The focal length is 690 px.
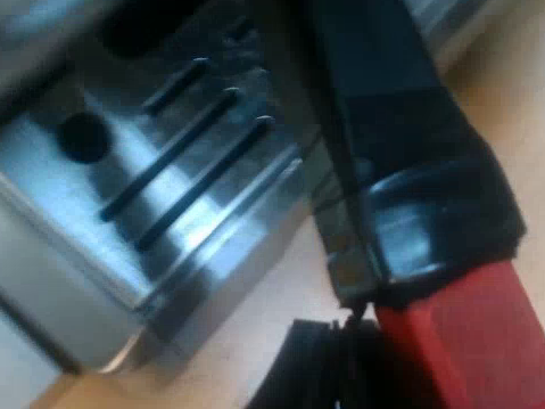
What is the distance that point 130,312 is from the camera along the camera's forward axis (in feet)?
0.751

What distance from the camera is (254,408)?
0.088 m

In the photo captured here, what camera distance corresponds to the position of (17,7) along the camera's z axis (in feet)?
0.813

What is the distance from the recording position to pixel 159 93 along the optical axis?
250 millimetres

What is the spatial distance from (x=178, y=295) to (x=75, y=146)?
62mm

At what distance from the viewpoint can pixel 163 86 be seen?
9.87 inches

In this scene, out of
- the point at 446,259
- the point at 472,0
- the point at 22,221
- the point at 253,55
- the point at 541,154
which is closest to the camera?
the point at 446,259

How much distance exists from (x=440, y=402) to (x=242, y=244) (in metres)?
0.164

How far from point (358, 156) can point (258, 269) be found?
18.0 centimetres

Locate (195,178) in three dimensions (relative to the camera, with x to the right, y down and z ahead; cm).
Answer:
(-2.7, -0.9, 24.4)

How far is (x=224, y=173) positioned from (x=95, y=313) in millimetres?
64

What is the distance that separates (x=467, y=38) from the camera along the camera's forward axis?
317 mm

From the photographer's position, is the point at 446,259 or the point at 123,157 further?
the point at 123,157

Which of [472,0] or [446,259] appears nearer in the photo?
[446,259]

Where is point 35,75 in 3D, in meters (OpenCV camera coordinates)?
(-0.081, -0.044, 0.244)

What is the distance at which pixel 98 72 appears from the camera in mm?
249

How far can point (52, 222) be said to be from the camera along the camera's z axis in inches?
9.12

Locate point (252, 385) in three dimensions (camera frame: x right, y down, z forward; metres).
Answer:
(-0.008, 0.074, 0.282)

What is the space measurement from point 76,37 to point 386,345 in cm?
19.1

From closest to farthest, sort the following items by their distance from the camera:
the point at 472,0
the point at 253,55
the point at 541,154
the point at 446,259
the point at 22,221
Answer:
the point at 446,259, the point at 22,221, the point at 253,55, the point at 472,0, the point at 541,154

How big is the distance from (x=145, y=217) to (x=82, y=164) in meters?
0.027

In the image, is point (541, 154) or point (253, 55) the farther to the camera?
point (541, 154)

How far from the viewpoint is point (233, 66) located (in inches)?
10.11
